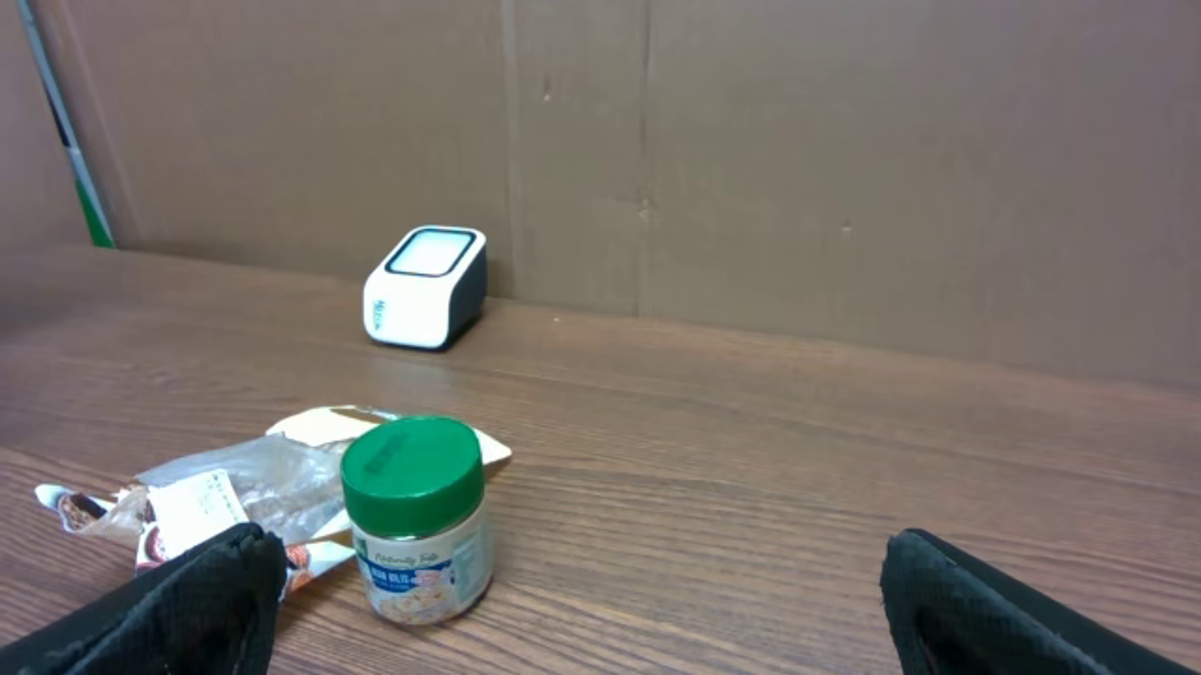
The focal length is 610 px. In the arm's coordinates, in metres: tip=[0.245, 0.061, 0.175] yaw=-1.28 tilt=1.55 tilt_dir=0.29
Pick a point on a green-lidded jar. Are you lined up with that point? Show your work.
Green-lidded jar: pixel (415, 484)
Where the gripper would land if lowered straight down: below the image
Offset right in the image ~ -0.080 m
Offset up in the image ~ 0.146 m
Image right, in the arm's axes = (cos(yaw), sin(yaw)) = (cos(-1.28), sin(-1.28)) = (0.287, -0.958)
Image up, in the arm's axes = (-sin(yaw), cos(yaw)) = (0.958, 0.287)
Move = offset right * image right + offset up * image up = -0.080 * (0.287, -0.958) + 0.146 * (0.958, 0.287) = (0.117, 0.119) m
Goal = tip + move = (0.245, 0.061) + (0.117, 0.119) = (0.362, 0.180) m
Distance to move = sqrt(0.117**2 + 0.119**2) = 0.167 m
Lined up (within 0.02 m)? 0.167 >= 0.02, so no
